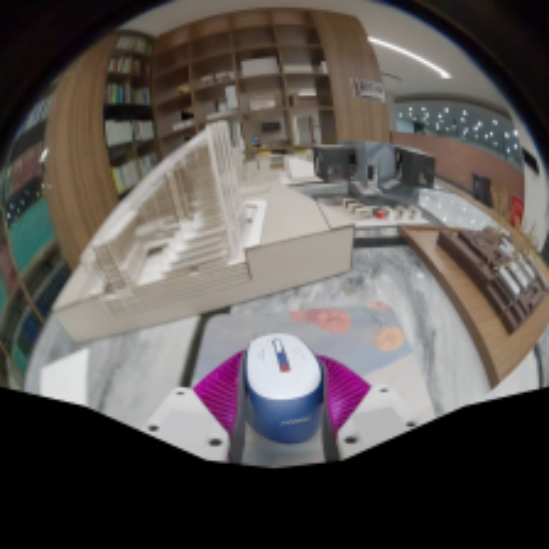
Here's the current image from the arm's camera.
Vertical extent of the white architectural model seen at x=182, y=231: 0.22 m
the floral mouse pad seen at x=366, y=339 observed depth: 0.24 m
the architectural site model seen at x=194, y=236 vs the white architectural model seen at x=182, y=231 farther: the white architectural model
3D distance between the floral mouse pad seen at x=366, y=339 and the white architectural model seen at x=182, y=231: 0.30 m
